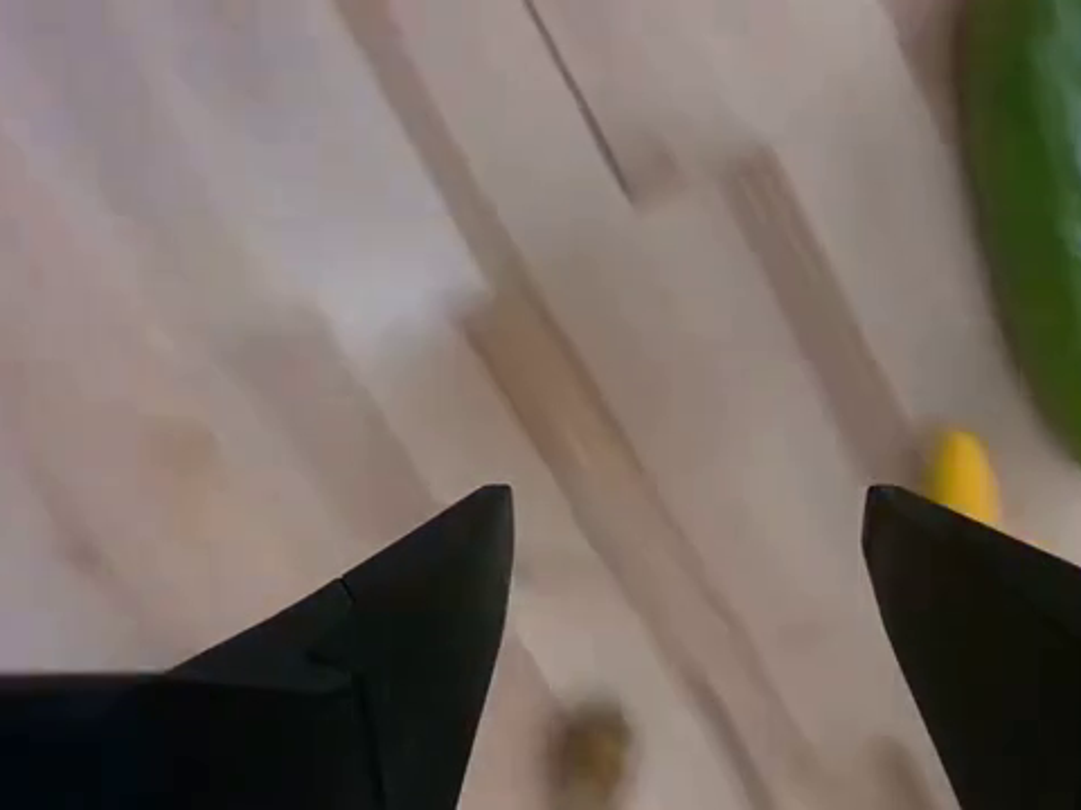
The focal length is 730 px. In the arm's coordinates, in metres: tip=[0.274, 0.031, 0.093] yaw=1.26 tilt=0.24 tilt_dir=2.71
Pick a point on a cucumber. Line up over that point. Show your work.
Cucumber: pixel (1075, 147)
Where the gripper would land: (663, 422)
Offset right in the picture ~ 0.099 m
Offset up in the picture ~ 0.073 m
Picture right, in the arm's axes = (cos(yaw), sin(yaw)) = (cos(1.26), sin(1.26)) = (0.306, 0.952)
Picture up, in the arm's axes = (-sin(yaw), cos(yaw)) = (-0.952, 0.306)
Move = offset right * picture right + offset up * picture up = 0.099 * (0.306, 0.952) + 0.073 * (-0.952, 0.306) = (-0.039, 0.117) m
New position = tip + move = (0.274, 0.031) + (-0.039, 0.117) = (0.235, 0.148) m
Length of the move = sqrt((-0.039)**2 + 0.117**2) = 0.123 m
Lined up before moving (within 0.02 m)? 0.123 >= 0.02, so no
